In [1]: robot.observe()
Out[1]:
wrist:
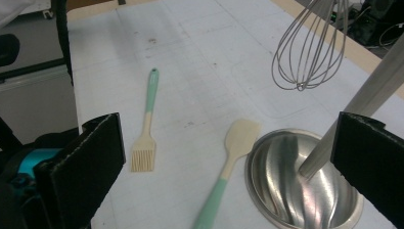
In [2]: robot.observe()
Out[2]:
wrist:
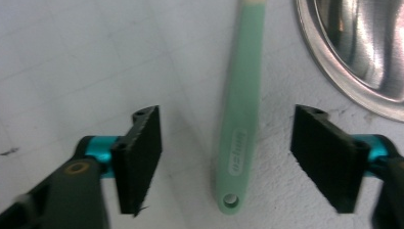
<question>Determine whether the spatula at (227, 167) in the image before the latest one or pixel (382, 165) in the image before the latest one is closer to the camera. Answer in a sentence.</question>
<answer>That would be pixel (382, 165) in the image before the latest one.</answer>
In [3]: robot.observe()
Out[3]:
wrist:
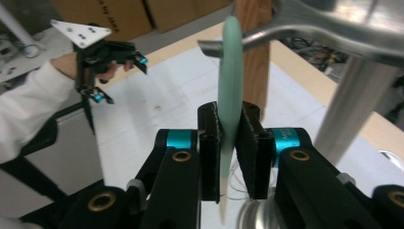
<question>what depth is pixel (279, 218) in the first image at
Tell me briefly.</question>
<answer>Maybe 26 centimetres.</answer>
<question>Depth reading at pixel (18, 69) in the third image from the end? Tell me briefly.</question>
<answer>Somewhere near 136 centimetres.</answer>
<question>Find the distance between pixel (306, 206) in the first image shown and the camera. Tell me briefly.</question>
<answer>26 centimetres or so.</answer>
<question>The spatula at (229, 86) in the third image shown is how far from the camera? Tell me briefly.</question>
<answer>Roughly 9 centimetres.</answer>
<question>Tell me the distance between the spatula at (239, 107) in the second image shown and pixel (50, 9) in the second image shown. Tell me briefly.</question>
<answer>Roughly 11 centimetres.</answer>
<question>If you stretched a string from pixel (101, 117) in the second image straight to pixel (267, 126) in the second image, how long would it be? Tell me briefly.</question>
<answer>Around 9 centimetres, point to point.</answer>
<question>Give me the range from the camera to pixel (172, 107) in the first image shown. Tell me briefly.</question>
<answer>Close to 37 centimetres.</answer>
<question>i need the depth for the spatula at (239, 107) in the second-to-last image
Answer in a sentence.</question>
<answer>It's roughly 11 centimetres from the lens.</answer>
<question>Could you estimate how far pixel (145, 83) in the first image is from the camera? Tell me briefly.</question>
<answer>Estimated at 40 centimetres.</answer>
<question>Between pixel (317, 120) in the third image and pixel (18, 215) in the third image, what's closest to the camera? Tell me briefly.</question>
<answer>Closer: pixel (317, 120) in the third image</answer>
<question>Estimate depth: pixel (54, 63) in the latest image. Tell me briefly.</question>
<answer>Estimated at 48 centimetres.</answer>
